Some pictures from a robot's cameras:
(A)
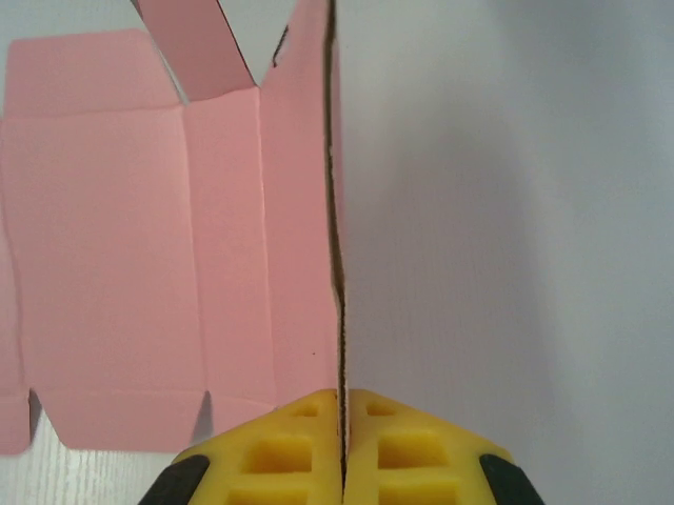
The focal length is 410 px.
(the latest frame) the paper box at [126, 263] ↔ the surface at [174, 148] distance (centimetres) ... 7.4
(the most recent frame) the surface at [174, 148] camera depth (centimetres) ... 24.7
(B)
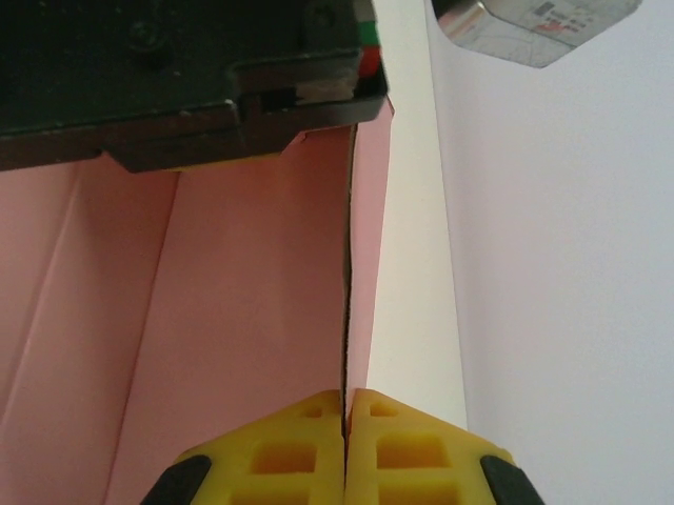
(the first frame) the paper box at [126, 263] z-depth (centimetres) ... 24.2
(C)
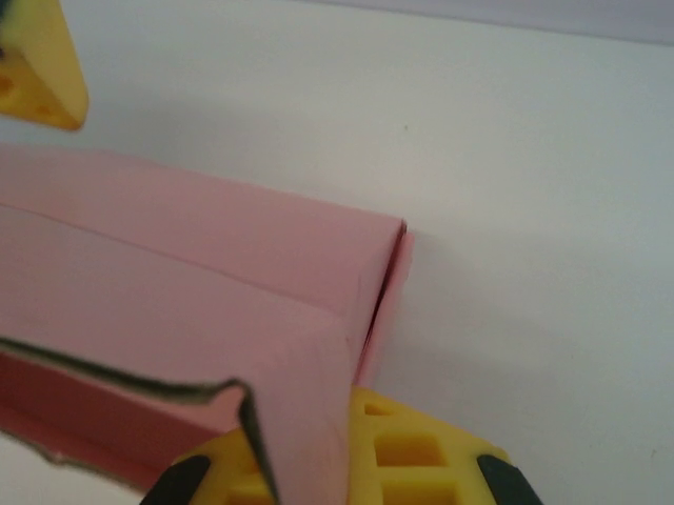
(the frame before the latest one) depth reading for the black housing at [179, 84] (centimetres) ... 5.4
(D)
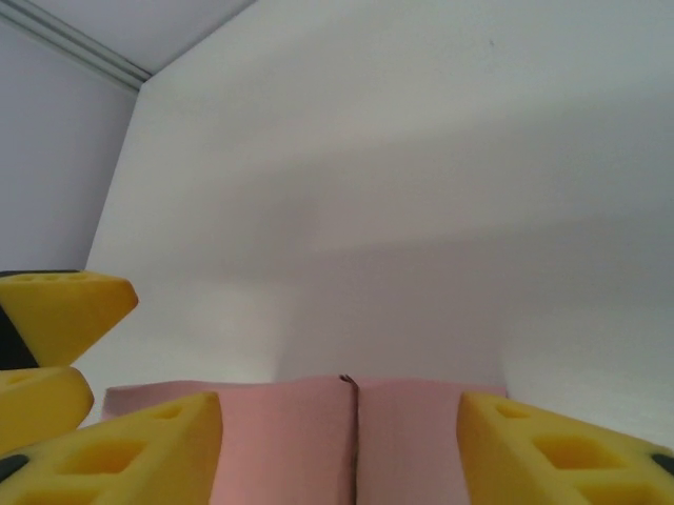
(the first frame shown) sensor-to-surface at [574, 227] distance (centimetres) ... 28.2
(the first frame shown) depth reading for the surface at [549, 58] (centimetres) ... 31.7
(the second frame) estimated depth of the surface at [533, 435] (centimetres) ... 50.1
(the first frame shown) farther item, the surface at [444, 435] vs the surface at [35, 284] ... surface at [35, 284]
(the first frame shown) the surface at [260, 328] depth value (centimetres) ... 23.4
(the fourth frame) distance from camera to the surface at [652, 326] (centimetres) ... 14.4
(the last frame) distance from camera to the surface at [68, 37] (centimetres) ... 62.3
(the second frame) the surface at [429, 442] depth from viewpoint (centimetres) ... 7.0
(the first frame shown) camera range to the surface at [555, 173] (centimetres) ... 29.2
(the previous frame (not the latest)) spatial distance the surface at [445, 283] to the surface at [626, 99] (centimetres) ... 21.1
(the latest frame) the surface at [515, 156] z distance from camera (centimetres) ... 19.6
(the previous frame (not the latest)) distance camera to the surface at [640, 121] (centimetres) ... 26.1
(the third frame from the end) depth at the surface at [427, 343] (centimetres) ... 40.2
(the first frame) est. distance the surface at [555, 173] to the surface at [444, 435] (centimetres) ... 27.4
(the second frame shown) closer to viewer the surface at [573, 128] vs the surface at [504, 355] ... surface at [573, 128]
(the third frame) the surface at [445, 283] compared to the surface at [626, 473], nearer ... surface at [626, 473]
